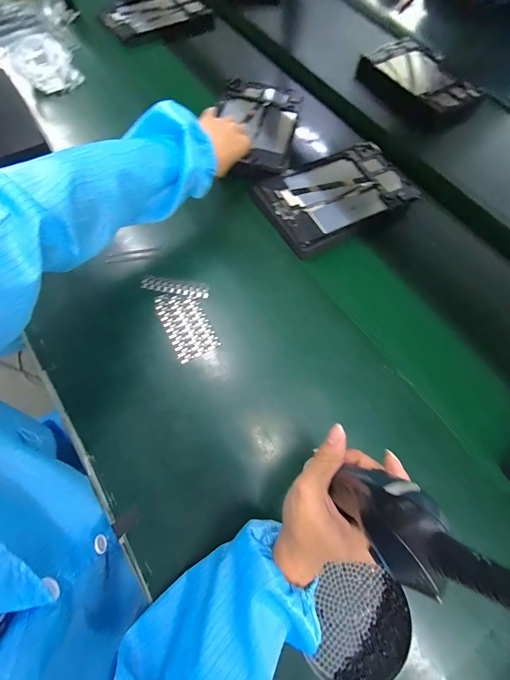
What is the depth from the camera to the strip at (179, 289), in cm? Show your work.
Opposite edges: (140, 283), (209, 292)
Real size across the line of sight ~ 10.3 cm
Size in the image = sqrt((209 - 140)**2 + (292 - 283)**2) = 70 px
Focal length ~ 290 px
Distance from the camera = focal length * real size / size in the image = 290 * 10.3 / 70 = 42.7 cm
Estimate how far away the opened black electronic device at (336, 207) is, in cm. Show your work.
Opposite edges: (273, 227), (396, 168)
Real size across the line of sight ~ 22.9 cm
Size in the image = sqrt((396 - 273)**2 + (227 - 168)**2) = 136 px
Distance from the camera = focal length * real size / size in the image = 290 * 22.9 / 136 = 48.8 cm
